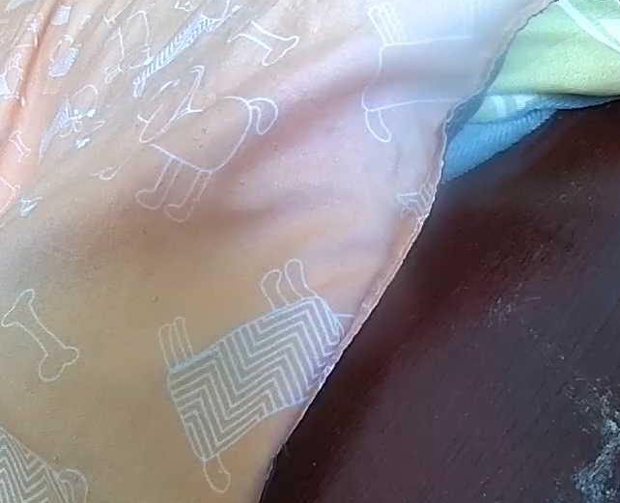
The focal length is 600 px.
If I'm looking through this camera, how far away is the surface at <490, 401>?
Roughly 11.5 centimeters
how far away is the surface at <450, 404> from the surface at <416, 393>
Roughly 0.8 centimeters
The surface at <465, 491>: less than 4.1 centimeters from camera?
No
